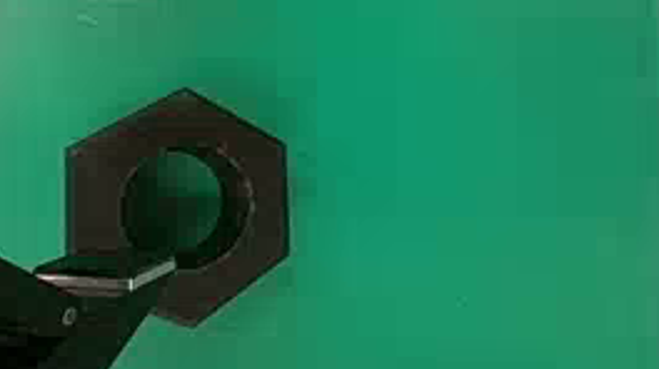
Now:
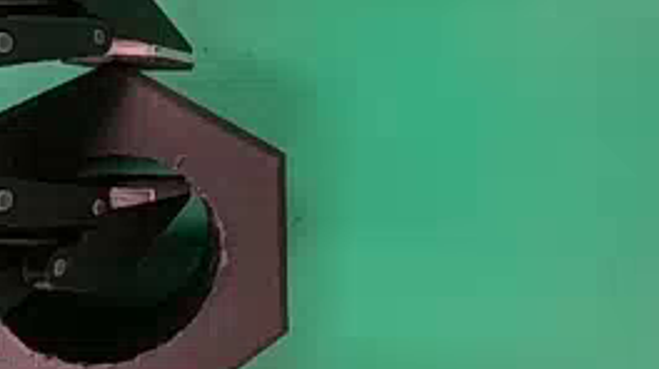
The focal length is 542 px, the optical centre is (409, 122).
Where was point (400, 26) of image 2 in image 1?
[362, 13]
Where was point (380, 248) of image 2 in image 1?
[365, 187]
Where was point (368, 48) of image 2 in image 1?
[338, 33]
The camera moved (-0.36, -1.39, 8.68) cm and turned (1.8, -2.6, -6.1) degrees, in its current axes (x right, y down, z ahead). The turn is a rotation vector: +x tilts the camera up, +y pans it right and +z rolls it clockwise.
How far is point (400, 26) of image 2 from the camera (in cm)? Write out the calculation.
In image 1: (362, 13)
Lens distortion: small
Corrected for the turn = (362, 13) rotated by (-1.8, 2.6, 6.1) degrees = (398, 28)
Shift in x = 398 - 400 = -2 px, too small to triangulate
Depth by eye: about 31.1 cm
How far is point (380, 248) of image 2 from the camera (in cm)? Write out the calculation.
In image 1: (365, 187)
Lens distortion: small
Corrected for the turn = (365, 187) rotated by (-1.8, 2.6, 6.1) degrees = (382, 200)
Shift in y = 200 - 248 = -48 px
Pixels from centre = 200 - 122 = 78 px
Depth = (focal length * move down - pixels from centre * move ahead) / shift = (542 * (-1.39) - 78 * 8.68) / (-48) = (-753.38 - 677.04) / (-48) = -1430.42 / (-48) = 29.8 cm
